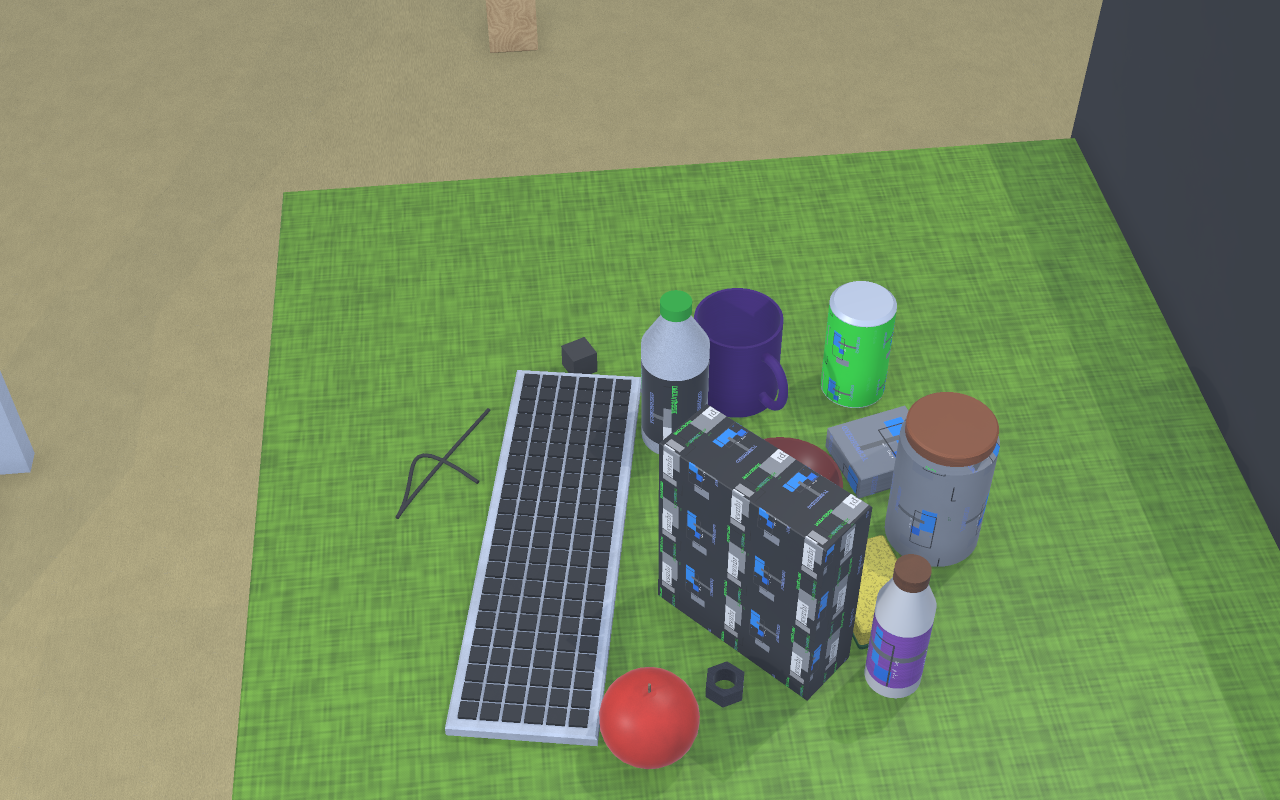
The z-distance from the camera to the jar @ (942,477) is 1.37 meters.
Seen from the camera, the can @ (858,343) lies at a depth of 1.54 meters.
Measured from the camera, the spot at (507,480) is 1.52 meters away.
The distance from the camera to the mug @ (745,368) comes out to 1.55 meters.
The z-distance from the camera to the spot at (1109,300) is 1.72 meters.
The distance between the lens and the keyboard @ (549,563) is 1.45 meters.
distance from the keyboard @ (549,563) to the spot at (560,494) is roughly 0.08 meters
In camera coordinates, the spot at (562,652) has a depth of 1.38 meters.
